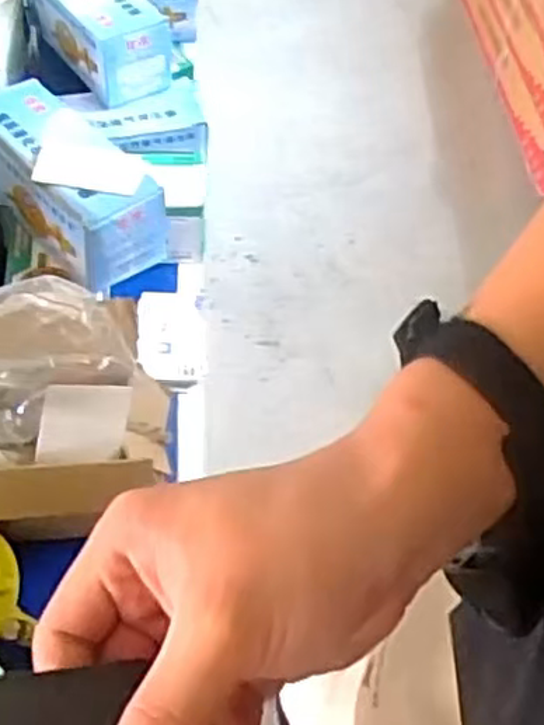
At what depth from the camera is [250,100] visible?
210.6 centimetres

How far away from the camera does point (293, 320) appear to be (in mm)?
1766

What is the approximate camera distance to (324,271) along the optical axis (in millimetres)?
1874

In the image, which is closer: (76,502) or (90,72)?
(76,502)

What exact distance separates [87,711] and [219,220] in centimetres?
166.7

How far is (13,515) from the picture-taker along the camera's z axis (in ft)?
1.870

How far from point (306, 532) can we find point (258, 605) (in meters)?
0.026

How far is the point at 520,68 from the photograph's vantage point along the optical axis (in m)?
2.096

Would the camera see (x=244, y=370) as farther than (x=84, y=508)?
Yes

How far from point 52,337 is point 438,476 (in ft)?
1.055

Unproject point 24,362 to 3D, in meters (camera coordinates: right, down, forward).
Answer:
(-0.156, 0.000, 0.552)

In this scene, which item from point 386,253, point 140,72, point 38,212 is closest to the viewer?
point 38,212

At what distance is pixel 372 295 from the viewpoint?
6.066 ft

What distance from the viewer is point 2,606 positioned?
1.845 ft

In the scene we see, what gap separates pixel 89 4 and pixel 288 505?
0.655 m

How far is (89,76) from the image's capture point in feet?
2.674

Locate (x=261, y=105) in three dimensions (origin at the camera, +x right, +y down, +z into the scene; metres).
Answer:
(-0.025, -0.632, 2.102)

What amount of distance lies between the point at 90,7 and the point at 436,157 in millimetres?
1494

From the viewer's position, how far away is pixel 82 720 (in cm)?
27.4

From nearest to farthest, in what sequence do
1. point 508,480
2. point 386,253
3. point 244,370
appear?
point 508,480
point 244,370
point 386,253

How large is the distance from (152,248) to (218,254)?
119.0 centimetres

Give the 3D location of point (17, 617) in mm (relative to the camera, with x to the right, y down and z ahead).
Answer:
(-157, 155, 559)

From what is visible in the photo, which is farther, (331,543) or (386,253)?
(386,253)
